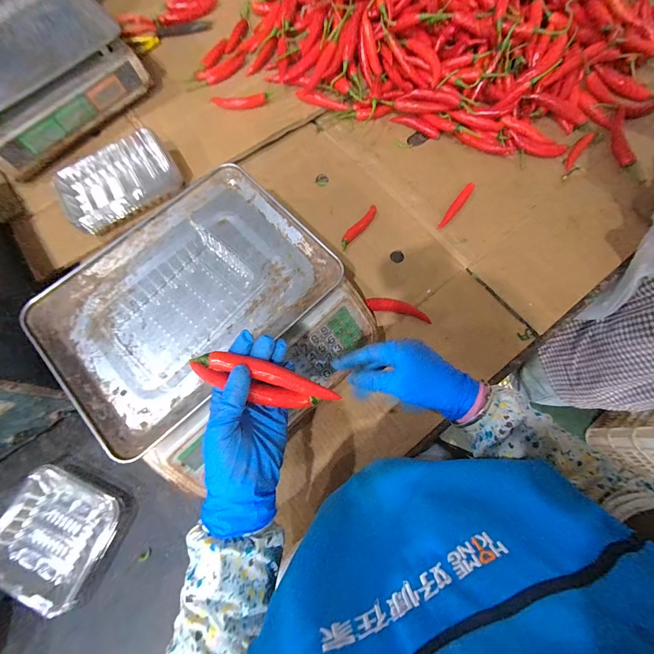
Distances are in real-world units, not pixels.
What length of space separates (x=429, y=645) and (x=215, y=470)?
19.2cm

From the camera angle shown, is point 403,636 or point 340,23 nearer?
point 403,636

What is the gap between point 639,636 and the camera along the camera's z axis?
137 mm

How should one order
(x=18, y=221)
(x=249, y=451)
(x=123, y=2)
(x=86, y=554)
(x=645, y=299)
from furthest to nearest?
1. (x=123, y=2)
2. (x=18, y=221)
3. (x=645, y=299)
4. (x=86, y=554)
5. (x=249, y=451)

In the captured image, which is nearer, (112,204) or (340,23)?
(112,204)

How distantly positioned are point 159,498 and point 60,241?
1.516ft

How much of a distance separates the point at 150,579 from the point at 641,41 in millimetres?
1163

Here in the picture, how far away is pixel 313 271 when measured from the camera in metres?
0.412

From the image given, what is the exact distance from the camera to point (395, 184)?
57.6 centimetres

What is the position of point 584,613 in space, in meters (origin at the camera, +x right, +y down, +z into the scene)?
(0.117, 0.131, 0.150)

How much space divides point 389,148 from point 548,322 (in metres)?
0.400

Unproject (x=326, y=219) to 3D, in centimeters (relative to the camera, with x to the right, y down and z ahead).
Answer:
(0.0, -18.4, 56.1)

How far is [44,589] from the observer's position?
39.8 cm

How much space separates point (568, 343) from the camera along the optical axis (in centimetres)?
67.7

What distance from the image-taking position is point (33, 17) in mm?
583

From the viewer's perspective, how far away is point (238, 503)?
280 millimetres

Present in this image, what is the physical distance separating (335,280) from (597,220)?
1.559 ft

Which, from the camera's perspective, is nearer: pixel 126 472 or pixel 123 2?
pixel 126 472

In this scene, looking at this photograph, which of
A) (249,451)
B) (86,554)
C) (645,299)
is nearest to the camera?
(249,451)

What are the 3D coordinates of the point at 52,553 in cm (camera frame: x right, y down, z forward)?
(-35.2, 28.9, 41.8)

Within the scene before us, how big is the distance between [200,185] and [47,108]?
376 millimetres

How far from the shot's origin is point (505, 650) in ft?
0.494

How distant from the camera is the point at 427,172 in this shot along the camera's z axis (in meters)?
0.587
